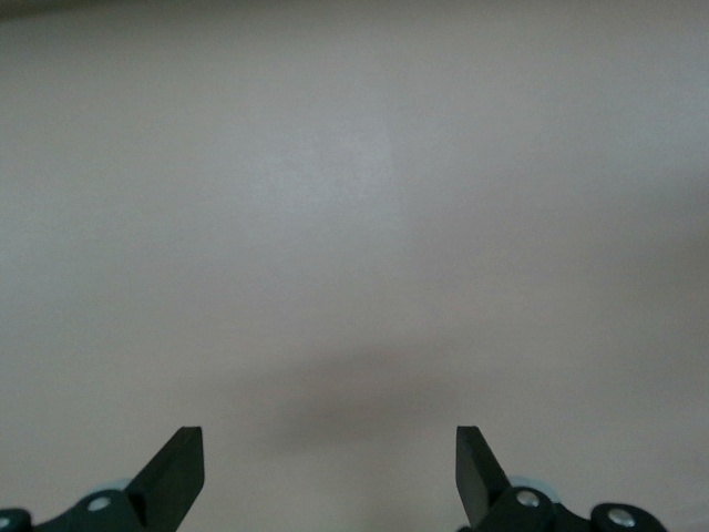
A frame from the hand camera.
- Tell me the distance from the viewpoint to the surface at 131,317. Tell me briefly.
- It's 610 millimeters away.
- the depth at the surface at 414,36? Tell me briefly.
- Around 595 millimeters.
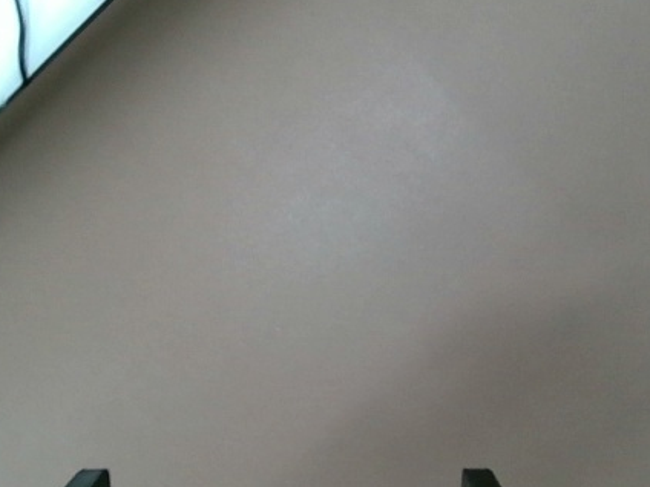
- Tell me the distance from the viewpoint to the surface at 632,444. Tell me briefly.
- It's 518 millimeters away.
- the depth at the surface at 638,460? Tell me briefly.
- Around 517 millimeters.
